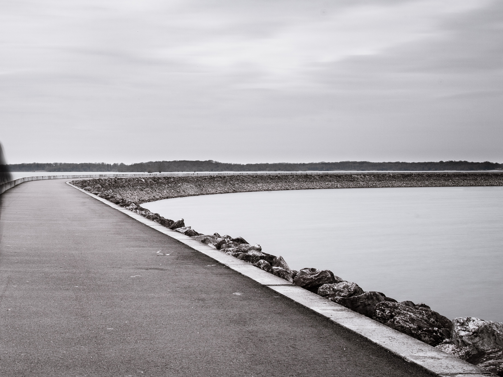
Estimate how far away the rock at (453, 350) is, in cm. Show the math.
Opposite edges: (435, 346), (472, 355)
Real size ≈ 36.1 cm
Size in pixels = √((472 - 435)² + (355 - 346)²) = 38 px
Focal length ≈ 690 px
Depth = focal length · real size / size in pixels = 690 · 36.1 / 38 = 655.5 cm
